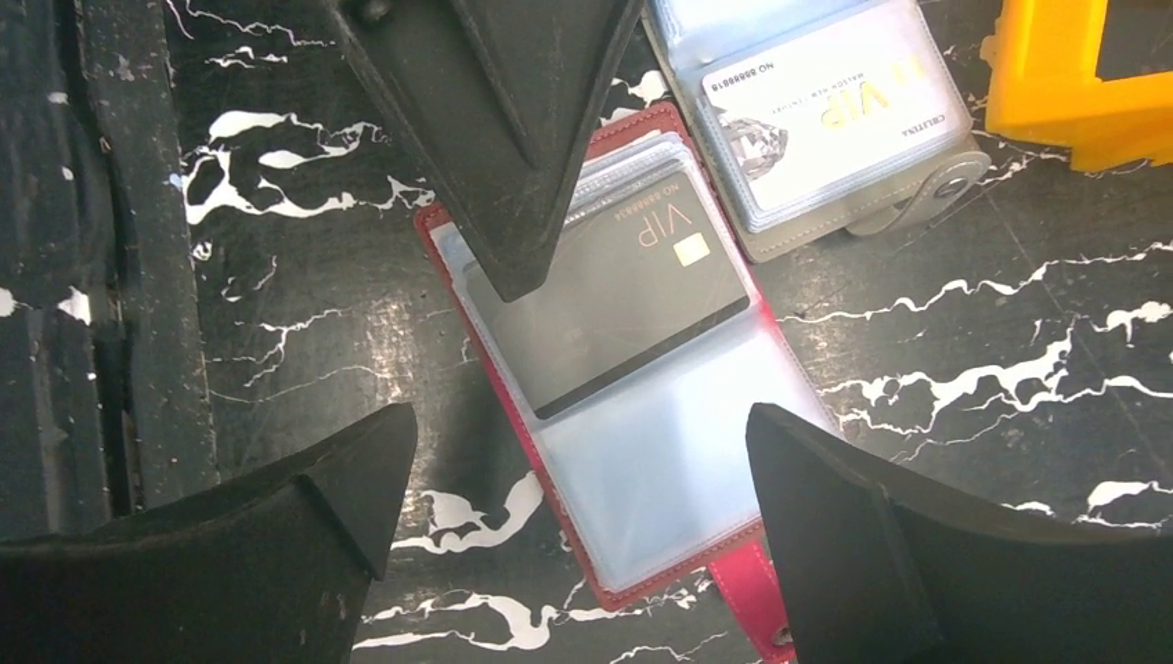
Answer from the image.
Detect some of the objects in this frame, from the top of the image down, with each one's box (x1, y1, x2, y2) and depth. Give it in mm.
1. yellow plastic object: [982, 0, 1173, 172], 199 mm
2. white VIP card: [703, 0, 971, 212], 218 mm
3. grey card holder: [643, 0, 990, 263], 188 mm
4. red card holder: [415, 102, 793, 661], 220 mm
5. black VIP card: [468, 173, 748, 419], 208 mm

